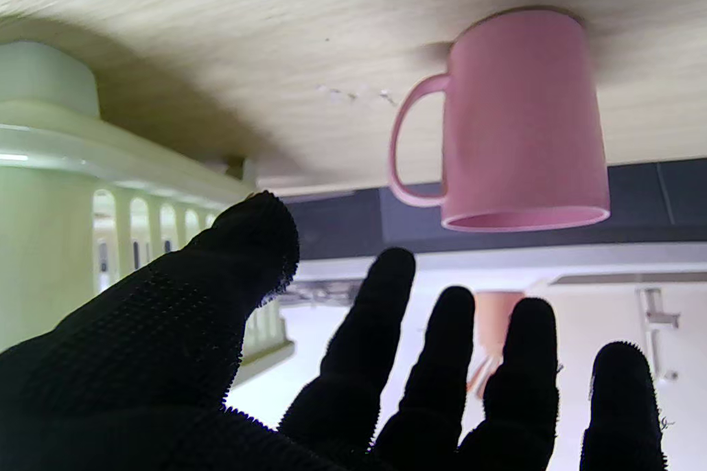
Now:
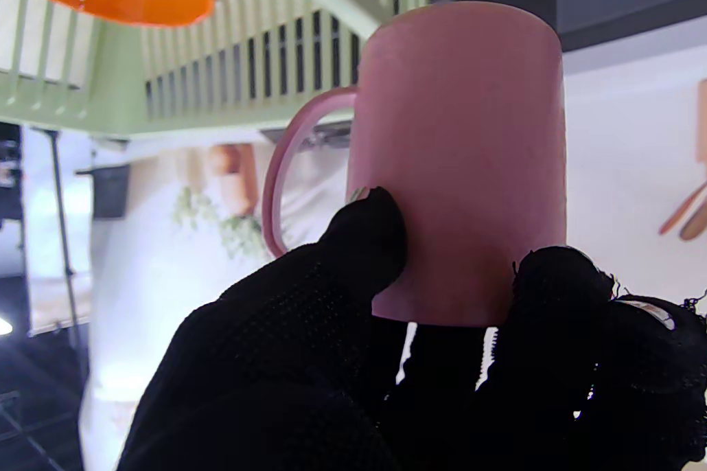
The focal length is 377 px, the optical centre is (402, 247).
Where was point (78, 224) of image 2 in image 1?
out of view
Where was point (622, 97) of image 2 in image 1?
[430, 296]
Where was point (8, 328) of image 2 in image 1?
out of view
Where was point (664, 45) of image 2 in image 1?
[451, 266]
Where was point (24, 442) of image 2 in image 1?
out of view
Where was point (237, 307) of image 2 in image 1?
on the gripper
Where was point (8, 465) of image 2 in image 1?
out of view
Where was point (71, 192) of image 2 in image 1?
out of view
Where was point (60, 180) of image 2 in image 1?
out of view
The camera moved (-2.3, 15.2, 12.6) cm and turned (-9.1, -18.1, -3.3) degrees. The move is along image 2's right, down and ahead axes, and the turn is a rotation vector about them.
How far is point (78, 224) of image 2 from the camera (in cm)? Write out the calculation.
In image 1: out of view, so can't triangulate
Estimated depth: about 137.5 cm
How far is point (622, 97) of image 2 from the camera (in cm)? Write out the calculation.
In image 1: (430, 296)
Lens distortion: small
Without the rotation = (430, 296) rotated by (9.1, 18.1, 3.3) degrees = (555, 242)
Disparity in y = 242 - 97 = 145 px
Pixels from centre = 242 - 247 = -5 px
Depth = (focal length * move down - pixels from centre * move ahead) / disparity = (377 * 15.2 - (-5) * 12.6) / 145 = (5730.4 - (-63)) / 145 = 5793.4 / 145 = 40.0 cm
